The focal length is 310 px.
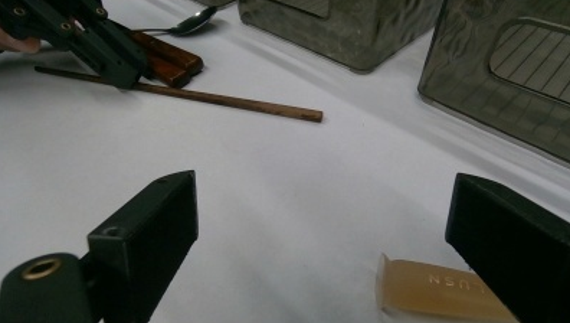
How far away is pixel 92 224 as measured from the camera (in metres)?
0.161

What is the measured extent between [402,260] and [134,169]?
0.152 meters

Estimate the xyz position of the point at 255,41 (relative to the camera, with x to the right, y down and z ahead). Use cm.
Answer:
(-2.5, -10.4, 27.1)

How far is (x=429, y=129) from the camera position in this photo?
0.186 m

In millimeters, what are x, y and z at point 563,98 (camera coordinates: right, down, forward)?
(137, -31, 151)

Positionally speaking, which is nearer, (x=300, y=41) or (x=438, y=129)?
(x=438, y=129)

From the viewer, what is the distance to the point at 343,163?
17.4cm

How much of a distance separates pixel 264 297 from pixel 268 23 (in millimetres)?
225

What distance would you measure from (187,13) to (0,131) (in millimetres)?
194

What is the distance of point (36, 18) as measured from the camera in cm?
20.1

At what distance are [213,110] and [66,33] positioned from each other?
10.5 centimetres

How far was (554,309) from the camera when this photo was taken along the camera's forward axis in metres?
0.060

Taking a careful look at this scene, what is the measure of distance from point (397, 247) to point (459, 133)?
3.42 inches

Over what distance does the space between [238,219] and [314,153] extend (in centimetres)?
5.8

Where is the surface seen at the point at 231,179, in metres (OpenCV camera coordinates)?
(-0.030, 0.010, 0.173)

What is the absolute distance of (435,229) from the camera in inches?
5.62

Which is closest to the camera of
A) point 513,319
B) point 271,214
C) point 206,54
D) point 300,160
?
point 513,319

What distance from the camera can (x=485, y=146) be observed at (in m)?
0.173

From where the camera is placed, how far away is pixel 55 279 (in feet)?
0.184

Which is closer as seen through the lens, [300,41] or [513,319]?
[513,319]

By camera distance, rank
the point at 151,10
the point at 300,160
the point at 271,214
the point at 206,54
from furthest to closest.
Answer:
the point at 151,10 > the point at 206,54 > the point at 300,160 > the point at 271,214

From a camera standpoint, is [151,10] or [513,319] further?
[151,10]

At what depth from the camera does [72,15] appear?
0.704ft
